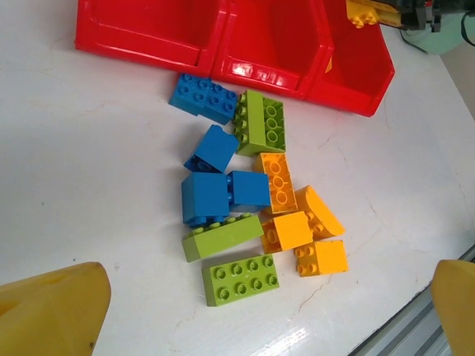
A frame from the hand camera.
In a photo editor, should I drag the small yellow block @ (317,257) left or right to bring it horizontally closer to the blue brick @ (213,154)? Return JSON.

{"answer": "left"}

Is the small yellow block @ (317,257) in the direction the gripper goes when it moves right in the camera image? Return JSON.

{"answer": "yes"}

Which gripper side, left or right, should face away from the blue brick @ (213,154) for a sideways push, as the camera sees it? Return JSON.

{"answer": "right"}

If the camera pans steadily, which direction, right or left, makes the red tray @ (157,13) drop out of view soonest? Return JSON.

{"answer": "right"}

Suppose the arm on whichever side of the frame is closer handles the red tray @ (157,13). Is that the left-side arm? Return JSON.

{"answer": "yes"}

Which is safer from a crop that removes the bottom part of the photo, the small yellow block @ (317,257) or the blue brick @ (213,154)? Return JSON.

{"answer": "the blue brick"}

